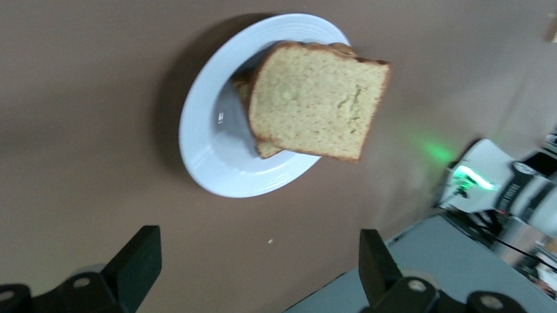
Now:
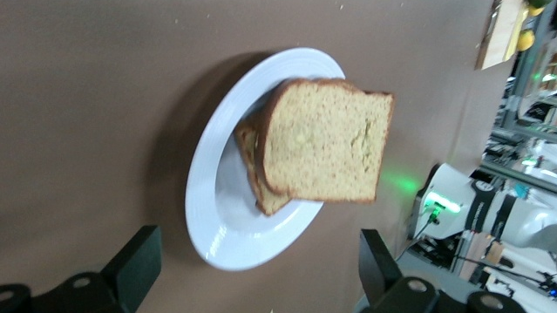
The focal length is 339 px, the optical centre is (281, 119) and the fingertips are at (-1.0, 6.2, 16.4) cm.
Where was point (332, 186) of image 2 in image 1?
[314, 141]
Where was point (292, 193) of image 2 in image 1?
[274, 142]
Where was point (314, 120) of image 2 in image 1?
[300, 81]
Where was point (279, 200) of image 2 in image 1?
[273, 147]
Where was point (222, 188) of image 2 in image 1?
[222, 129]
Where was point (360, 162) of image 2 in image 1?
[346, 124]
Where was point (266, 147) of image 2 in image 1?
[252, 100]
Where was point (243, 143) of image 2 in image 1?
[238, 93]
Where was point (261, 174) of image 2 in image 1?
[249, 122]
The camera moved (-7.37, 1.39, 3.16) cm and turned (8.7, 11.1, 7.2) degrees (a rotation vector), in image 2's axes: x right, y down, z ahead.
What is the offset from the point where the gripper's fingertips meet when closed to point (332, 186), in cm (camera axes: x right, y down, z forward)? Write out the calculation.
Same point in image 1: (314, 141)
Lens distortion: small
Without the rotation = (314, 141) rotated by (-8.7, -11.1, -7.2) degrees = (254, 193)
Parallax in x = 254 - 332 = -78 px
Pixels from centre = 254 - 281 = -27 px
Depth = (focal length * move right - pixels from centre * move ahead) / parallax = (339 * (-7.37) - (-27) * 3.16) / (-78) = (-2498.43 - (-85.32)) / (-78) = -2413.11 / (-78) = 30.9 cm
Right of the camera = (x - centre x) * depth / focal length = (332 - 281) * 30.9 / 339 = 4.6 cm
Down from the camera = (y - centre y) * depth / focal length = (186 - 119) * 30.9 / 339 = 6.1 cm
From the fingertips = (right, down, depth) - fingertips = (4.6, 6.1, 30.9) - (-1.0, 6.2, 16.4) = (5.6, -0.1, 14.5) cm
Would the fingertips close on that exact spot? no
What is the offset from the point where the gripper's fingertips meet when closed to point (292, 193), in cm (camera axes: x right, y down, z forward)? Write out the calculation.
Same point in image 1: (274, 142)
Lens distortion: small
Without the rotation = (274, 142) rotated by (-8.7, -11.1, -7.2) degrees = (213, 201)
Parallax in x = 213 - 292 = -79 px
Pixels from centre = 213 - 281 = -68 px
Depth = (focal length * move right - pixels from centre * move ahead) / parallax = (339 * (-7.37) - (-68) * 3.16) / (-79) = (-2498.43 - (-214.88)) / (-79) = -2283.55 / (-79) = 28.9 cm
Right of the camera = (x - centre x) * depth / focal length = (292 - 281) * 28.9 / 339 = 0.9 cm
Down from the camera = (y - centre y) * depth / focal length = (193 - 119) * 28.9 / 339 = 6.3 cm
From the fingertips = (right, down, depth) - fingertips = (0.9, 6.3, 28.9) - (-1.0, 6.2, 16.4) = (1.9, 0.1, 12.5) cm
Would the fingertips close on that exact spot? no
